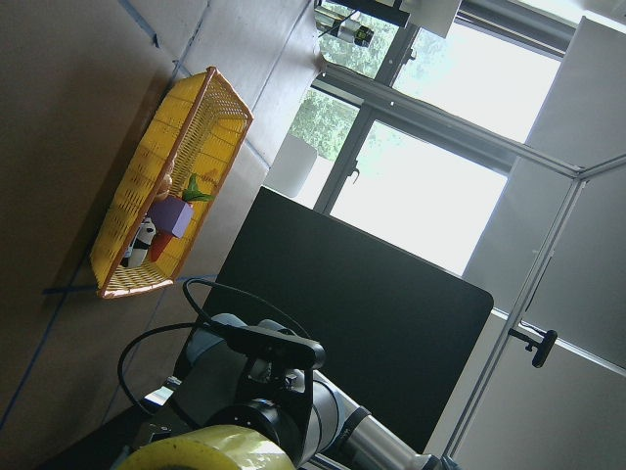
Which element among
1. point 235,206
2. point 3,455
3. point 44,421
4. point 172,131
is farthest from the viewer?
point 235,206

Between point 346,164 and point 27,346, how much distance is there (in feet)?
8.091

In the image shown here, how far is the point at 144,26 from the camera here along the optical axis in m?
0.609

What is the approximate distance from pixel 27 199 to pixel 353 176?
8.286 feet

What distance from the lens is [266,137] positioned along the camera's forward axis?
1.348 m

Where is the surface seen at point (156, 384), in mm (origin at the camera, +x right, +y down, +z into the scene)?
(-491, 457, 1420)

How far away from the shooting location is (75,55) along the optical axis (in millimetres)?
518

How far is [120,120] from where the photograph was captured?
65.3 centimetres

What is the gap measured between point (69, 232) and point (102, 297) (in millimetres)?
109

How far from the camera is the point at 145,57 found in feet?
2.104

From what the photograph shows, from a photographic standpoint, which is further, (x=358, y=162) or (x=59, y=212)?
(x=358, y=162)

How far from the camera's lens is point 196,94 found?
0.691 m

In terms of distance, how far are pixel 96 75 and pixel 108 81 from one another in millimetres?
24

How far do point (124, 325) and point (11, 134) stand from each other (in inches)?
23.57

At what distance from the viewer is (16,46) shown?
0.441 metres

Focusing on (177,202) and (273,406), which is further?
(177,202)

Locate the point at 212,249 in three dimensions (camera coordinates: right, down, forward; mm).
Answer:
(-299, 34, 1352)

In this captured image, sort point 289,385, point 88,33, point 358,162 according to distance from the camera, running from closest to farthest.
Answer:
point 289,385 → point 88,33 → point 358,162

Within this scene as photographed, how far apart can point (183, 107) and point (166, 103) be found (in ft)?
0.131

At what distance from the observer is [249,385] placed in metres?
0.438

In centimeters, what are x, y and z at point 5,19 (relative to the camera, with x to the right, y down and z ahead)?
(-28.5, -20.2, 41.8)

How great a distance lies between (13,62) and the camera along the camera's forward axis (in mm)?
445

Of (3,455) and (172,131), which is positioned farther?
(3,455)
